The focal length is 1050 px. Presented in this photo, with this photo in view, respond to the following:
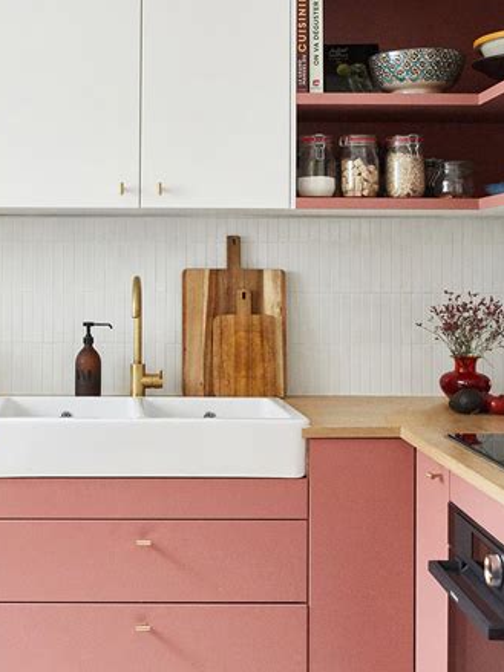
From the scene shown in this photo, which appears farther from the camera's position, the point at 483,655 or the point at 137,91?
the point at 137,91

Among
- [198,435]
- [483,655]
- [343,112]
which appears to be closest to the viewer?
[483,655]

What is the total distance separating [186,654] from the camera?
240 cm

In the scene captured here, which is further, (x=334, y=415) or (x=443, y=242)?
(x=443, y=242)

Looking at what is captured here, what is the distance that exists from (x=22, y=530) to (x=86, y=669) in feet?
1.16

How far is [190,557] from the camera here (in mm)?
2391

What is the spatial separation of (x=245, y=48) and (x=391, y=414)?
998 mm

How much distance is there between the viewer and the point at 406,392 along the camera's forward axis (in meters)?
3.08

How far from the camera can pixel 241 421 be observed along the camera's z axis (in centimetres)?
239

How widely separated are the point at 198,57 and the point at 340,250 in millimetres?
724

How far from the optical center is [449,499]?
211 cm

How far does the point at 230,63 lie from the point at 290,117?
0.20 meters

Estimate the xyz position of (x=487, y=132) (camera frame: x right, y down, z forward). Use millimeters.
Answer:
(678, -585, 3045)

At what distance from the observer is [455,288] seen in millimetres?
3078

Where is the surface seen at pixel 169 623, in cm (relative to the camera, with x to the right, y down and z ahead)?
(-19, 66, 239)

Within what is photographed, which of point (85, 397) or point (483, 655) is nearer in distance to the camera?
point (483, 655)

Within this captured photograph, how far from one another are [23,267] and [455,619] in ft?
5.35

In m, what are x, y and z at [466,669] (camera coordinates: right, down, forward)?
(0.40, 0.62, 1.94)

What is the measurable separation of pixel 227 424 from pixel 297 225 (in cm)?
88

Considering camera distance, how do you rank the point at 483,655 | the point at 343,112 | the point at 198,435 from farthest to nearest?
the point at 343,112 → the point at 198,435 → the point at 483,655

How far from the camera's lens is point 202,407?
2862mm

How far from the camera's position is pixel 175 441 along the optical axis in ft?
7.78

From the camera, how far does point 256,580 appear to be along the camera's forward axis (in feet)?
7.89
